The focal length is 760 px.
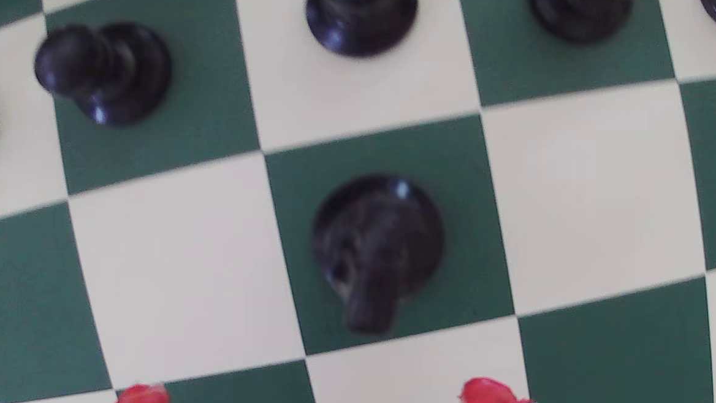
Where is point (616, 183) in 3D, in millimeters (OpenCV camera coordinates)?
(46, -4, 129)

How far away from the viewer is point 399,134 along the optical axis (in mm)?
129

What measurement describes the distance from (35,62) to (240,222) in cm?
4.8

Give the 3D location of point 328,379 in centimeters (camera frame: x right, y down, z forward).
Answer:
(-0.5, 3.2, 13.2)

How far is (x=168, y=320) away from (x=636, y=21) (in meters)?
0.101

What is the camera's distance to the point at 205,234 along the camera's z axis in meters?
0.131

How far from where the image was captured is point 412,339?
0.431 feet

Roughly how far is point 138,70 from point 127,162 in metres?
0.018

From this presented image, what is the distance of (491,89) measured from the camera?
5.05 inches

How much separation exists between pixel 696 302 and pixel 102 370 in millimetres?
113

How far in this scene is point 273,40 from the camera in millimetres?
129

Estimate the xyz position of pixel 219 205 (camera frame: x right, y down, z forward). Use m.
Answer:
(-0.024, 0.000, 0.131)

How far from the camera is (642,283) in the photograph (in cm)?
13.0

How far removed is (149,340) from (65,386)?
0.85 inches

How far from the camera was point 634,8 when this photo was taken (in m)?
0.127

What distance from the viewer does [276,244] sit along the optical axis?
0.429 feet

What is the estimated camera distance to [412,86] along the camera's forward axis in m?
0.129

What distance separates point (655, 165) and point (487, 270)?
0.120 ft
